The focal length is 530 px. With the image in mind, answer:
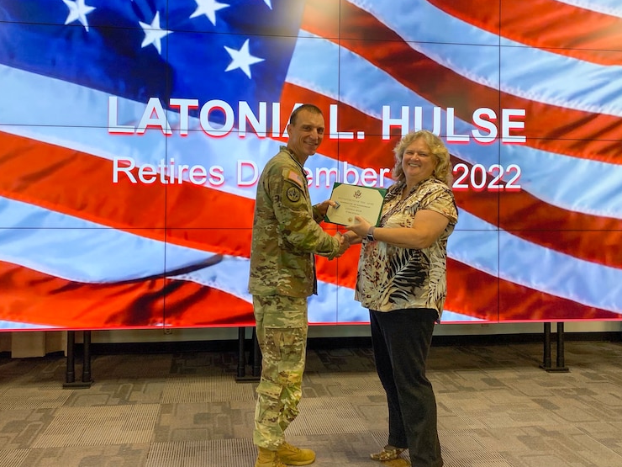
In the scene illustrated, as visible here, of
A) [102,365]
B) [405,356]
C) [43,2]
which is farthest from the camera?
[102,365]

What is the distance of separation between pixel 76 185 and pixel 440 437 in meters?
2.48

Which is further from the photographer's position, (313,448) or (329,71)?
(329,71)

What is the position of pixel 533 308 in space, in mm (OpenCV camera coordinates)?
(1507, 507, 3551)

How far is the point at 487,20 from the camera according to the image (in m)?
3.45

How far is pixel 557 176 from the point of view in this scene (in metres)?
3.53

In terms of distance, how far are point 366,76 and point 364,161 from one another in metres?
0.53

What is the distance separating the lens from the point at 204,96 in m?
3.23

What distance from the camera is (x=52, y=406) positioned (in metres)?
3.01

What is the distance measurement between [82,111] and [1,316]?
131 cm

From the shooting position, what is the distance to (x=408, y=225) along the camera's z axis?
2.01 m

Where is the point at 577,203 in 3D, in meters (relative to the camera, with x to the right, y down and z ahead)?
(1.80, -0.20, 3.55)

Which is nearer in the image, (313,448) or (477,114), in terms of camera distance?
(313,448)

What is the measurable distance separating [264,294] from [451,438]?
128cm

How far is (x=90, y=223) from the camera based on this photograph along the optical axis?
125 inches

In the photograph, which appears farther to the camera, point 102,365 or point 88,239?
point 102,365

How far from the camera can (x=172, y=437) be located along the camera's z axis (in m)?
2.59

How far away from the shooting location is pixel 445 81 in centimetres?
342

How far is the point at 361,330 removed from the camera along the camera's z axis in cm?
432

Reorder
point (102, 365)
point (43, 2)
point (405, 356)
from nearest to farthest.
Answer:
point (405, 356) < point (43, 2) < point (102, 365)

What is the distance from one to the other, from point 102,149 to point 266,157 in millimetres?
975

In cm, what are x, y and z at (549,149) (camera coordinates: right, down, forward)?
(160, -56, 352)

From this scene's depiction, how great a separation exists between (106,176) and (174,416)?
145 cm
